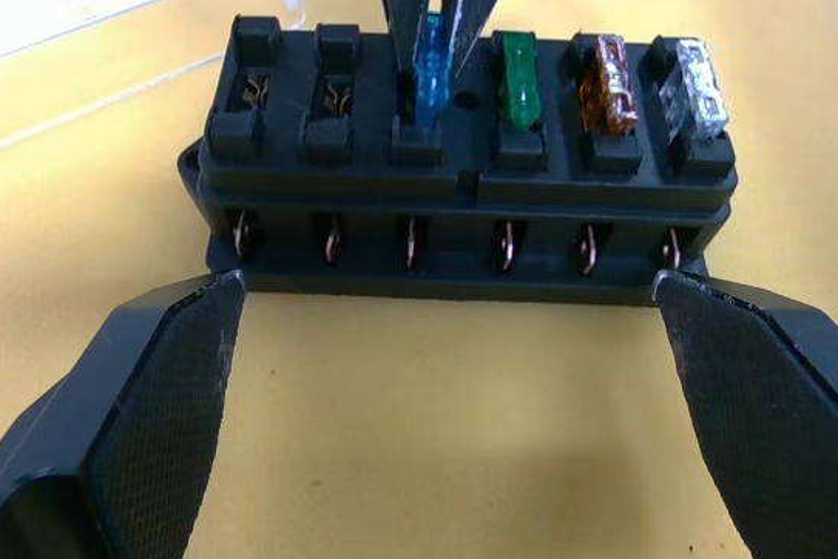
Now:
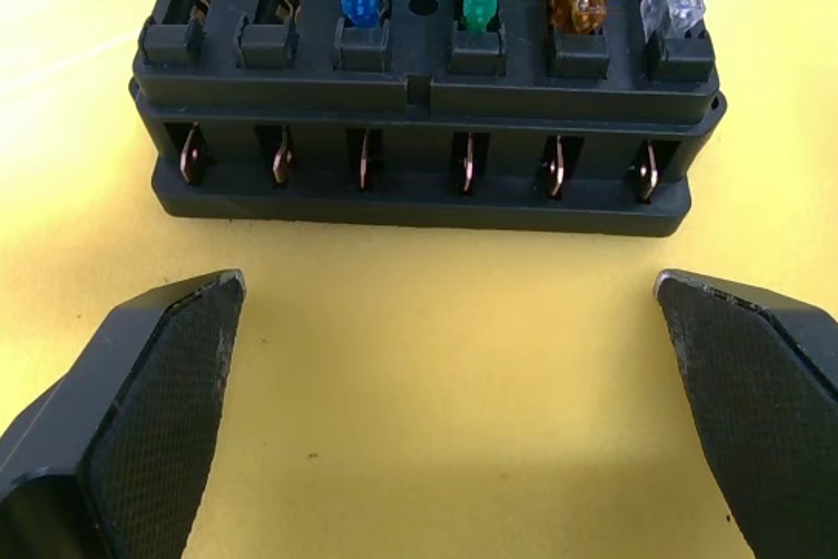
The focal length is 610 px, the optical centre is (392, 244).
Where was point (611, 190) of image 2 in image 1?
[636, 268]
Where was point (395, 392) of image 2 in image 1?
[444, 460]
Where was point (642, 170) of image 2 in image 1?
[665, 250]
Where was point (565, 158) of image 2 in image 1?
[596, 241]
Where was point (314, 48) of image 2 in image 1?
[368, 142]
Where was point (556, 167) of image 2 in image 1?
[588, 249]
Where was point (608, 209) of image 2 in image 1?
[634, 285]
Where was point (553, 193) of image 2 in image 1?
[585, 272]
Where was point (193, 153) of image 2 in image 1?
[246, 231]
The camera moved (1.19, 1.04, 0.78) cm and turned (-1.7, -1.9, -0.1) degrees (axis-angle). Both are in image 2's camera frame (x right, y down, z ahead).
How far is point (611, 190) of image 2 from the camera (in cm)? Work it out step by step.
Same point in image 1: (636, 268)
Lens distortion: small
With the camera's turn undone = (636, 268) rotated by (1.7, 1.9, 0.1) degrees = (660, 251)
Parallax in y = 251 − 190 = 61 px
Pixels from centre = 251 − 244 = 7 px
Depth = (focal length × move down − pixels from centre × move ahead) ÷ parallax = (610 × 1.04 − 7 × 0.78) ÷ 61 = (634.4 − 5.46) ÷ 61 = 628.94 ÷ 61 = 10.3 cm
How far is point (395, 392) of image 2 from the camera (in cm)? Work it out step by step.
Same point in image 1: (444, 460)
Lens distortion: small
With the camera's turn undone = (444, 460) rotated by (1.7, 1.9, 0.1) degrees = (463, 441)
Parallax in x = 463 − 395 = 68 px
Pixels from centre = 463 − 392 = 71 px
Depth = (focal length × move right − pixels from centre × move ahead) ÷ parallax = (610 × 1.19 − 71 × 0.78) ÷ 68 = (725.9 − 55.38) ÷ 68 = 670.52 ÷ 68 = 9.9 cm
